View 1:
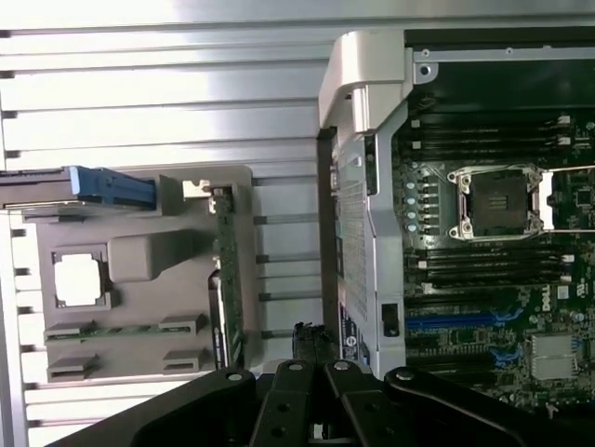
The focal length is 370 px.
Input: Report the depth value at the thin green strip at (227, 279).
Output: Approximately 30.9 centimetres.
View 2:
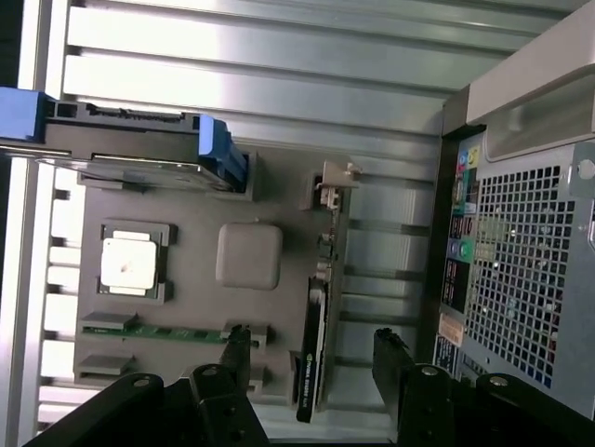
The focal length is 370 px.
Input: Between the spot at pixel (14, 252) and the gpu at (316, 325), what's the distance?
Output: Approximately 26.2 centimetres.
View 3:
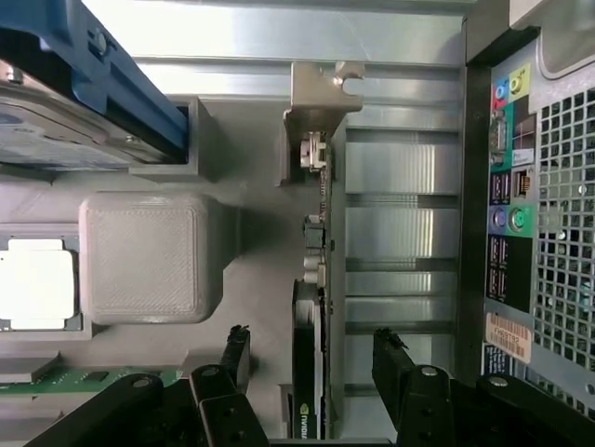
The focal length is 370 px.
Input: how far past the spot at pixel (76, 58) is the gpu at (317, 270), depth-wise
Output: Approximately 6.5 centimetres.
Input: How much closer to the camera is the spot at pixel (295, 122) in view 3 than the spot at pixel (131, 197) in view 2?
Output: 18.2 centimetres.
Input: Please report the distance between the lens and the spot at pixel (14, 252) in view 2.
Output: Approximately 30.3 centimetres.
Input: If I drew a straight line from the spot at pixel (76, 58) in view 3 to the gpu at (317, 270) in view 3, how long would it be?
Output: Approximately 10.3 centimetres.
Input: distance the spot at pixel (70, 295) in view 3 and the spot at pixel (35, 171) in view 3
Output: Approximately 7.0 centimetres.
